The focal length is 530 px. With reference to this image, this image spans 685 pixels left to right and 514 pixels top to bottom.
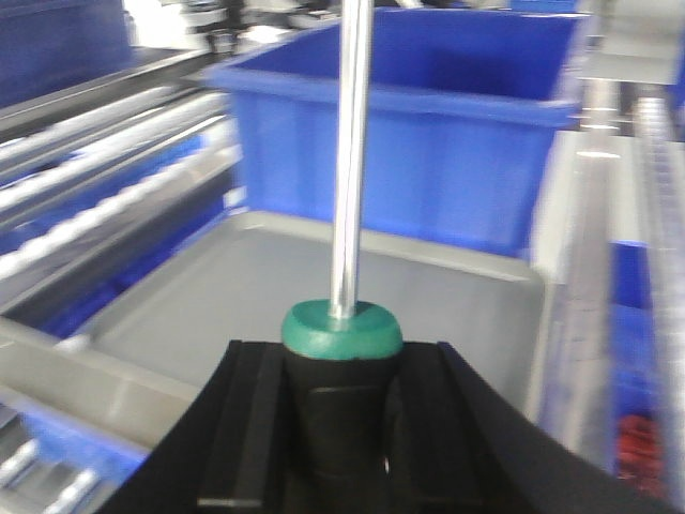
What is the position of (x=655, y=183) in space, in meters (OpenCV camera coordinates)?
(0.408, -0.072, 0.694)

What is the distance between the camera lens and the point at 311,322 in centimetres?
10.9

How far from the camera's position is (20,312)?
47.2 cm

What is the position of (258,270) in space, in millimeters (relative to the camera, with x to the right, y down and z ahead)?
(-82, 31, 521)

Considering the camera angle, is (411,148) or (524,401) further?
(411,148)

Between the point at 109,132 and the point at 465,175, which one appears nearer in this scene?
the point at 465,175

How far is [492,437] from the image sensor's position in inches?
3.23

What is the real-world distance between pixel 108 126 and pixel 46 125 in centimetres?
10.0

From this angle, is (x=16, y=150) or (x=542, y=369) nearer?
(x=542, y=369)

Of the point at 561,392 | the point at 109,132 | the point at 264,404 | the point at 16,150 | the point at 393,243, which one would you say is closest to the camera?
the point at 264,404

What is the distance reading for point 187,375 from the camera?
15.97 inches

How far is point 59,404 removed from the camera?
15.63 inches

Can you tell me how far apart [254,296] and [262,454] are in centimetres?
41.4

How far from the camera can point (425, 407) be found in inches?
3.65

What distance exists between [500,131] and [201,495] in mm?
415

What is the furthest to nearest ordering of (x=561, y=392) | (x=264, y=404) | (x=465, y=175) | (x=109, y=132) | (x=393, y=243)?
(x=109, y=132), (x=393, y=243), (x=465, y=175), (x=561, y=392), (x=264, y=404)

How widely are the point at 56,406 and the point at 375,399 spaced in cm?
37.6

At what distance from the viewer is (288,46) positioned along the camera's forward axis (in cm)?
66.5

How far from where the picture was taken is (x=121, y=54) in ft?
4.058

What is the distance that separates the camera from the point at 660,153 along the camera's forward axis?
0.784 metres

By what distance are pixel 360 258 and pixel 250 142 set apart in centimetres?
16.5

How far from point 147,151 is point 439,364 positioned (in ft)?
2.854

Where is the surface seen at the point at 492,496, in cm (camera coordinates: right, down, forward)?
(2.0, 3.5, 7.2)
